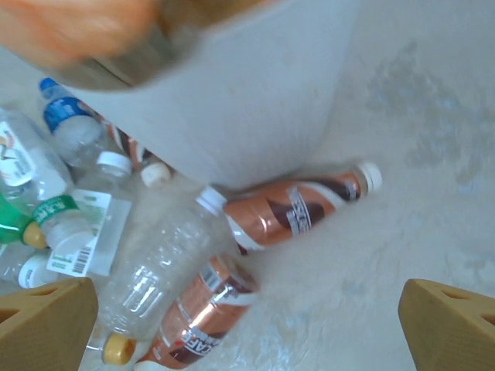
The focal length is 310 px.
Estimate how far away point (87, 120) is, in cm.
37.8
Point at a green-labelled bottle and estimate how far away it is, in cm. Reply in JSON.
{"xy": [18, 227], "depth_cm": 32.0}
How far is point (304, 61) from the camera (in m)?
0.169
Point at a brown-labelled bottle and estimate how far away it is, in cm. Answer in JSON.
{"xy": [284, 209], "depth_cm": 28.3}
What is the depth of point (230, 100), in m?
0.171
